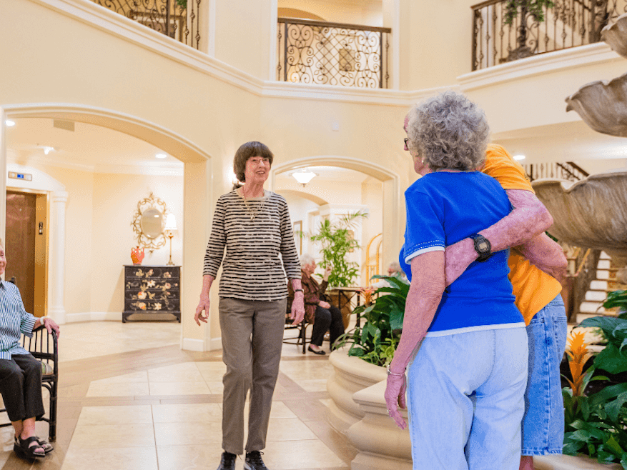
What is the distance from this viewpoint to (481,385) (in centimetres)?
145

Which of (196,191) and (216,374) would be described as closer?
(216,374)

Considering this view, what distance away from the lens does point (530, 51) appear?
765 cm

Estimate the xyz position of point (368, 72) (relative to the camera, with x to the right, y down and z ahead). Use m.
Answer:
(0.78, -2.35, 8.76)

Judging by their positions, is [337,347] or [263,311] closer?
[263,311]

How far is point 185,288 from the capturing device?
6.93 m

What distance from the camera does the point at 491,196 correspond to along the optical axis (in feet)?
4.94

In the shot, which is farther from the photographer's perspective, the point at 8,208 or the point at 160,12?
the point at 8,208

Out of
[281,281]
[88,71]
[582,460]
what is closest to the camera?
[582,460]

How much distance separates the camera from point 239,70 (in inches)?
283

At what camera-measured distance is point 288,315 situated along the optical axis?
7.76 metres

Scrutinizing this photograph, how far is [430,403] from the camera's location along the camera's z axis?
1.43 m

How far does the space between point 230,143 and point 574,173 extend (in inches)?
313

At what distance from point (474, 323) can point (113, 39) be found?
17.0 feet

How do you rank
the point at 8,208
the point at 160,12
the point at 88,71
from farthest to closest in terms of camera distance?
1. the point at 8,208
2. the point at 160,12
3. the point at 88,71

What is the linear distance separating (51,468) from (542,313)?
7.77 ft

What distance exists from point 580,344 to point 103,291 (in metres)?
9.01

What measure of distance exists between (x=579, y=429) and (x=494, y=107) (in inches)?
235

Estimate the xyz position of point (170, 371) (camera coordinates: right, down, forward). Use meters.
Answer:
(-1.33, 1.27, 5.48)

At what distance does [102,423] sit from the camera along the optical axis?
3622 mm

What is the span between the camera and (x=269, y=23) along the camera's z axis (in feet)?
25.6

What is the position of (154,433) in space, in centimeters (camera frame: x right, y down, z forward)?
(-94, 116, 346)

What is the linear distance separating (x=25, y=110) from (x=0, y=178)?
2.04 feet
